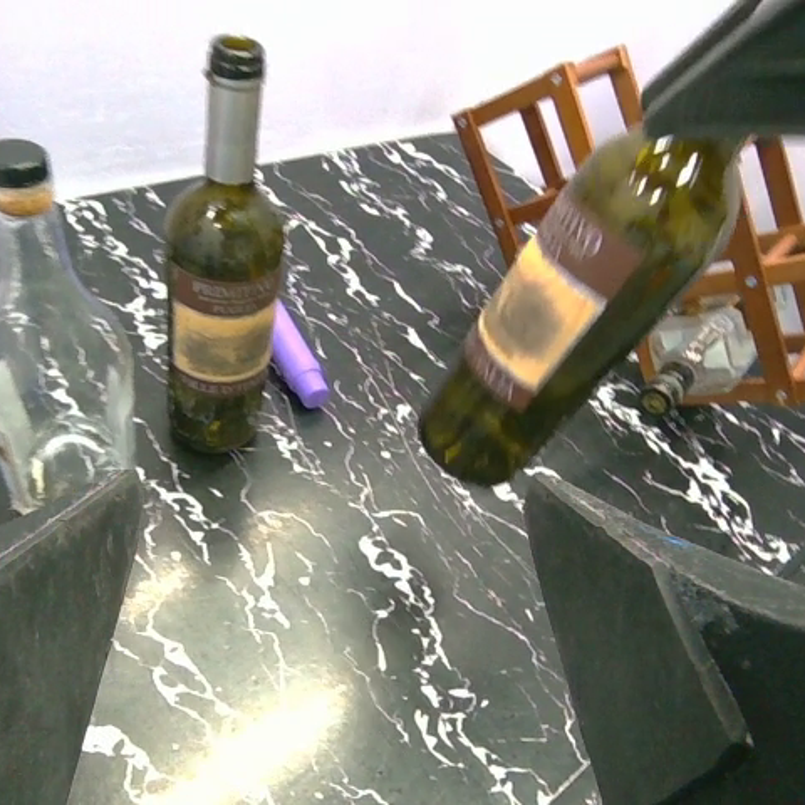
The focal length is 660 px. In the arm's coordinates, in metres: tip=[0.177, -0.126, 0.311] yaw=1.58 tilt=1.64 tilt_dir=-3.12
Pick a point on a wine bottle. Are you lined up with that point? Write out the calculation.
Wine bottle: pixel (225, 230)
Where the gripper would land if it went straight down: below the picture
Error right in the picture ≈ -0.049 m
Error up in the picture ≈ 0.244 m
Picture right, in the arm's axes = (cos(yaw), sin(yaw)) = (cos(1.58), sin(1.58)) = (-0.009, 1.000)
Picture up, in the arm's axes = (-sin(yaw), cos(yaw)) = (-1.000, -0.009)
Move = error right × picture right + error up × picture up = -0.049 × (-0.009, 1.000) + 0.244 × (-1.000, -0.009) = (-0.244, -0.051) m
New position = tip + move = (0.177, -0.126) + (-0.244, -0.051) = (-0.067, -0.177) m
Length of the move = √((-0.244)² + (-0.051)²) = 0.249 m
Lined up (within 0.02 m)? 0.249 ≥ 0.02, so no
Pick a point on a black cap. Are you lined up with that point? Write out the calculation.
Black cap: pixel (12, 163)
Where the gripper would land if it went straight down: below the picture
Error right in the picture ≈ -0.138 m
Error up in the picture ≈ 0.186 m
Picture right, in the arm's axes = (cos(yaw), sin(yaw)) = (cos(1.58), sin(1.58)) = (-0.009, 1.000)
Picture up, in the arm's axes = (-sin(yaw), cos(yaw)) = (-1.000, -0.009)
Move = error right × picture right + error up × picture up = -0.138 × (-0.009, 1.000) + 0.186 × (-1.000, -0.009) = (-0.185, -0.140) m
New position = tip + move = (0.177, -0.126) + (-0.185, -0.140) = (-0.008, -0.266) m
Length of the move = √((-0.185)² + (-0.140)²) = 0.232 m
Lined up (within 0.02 m)? 0.232 ≥ 0.02, so no
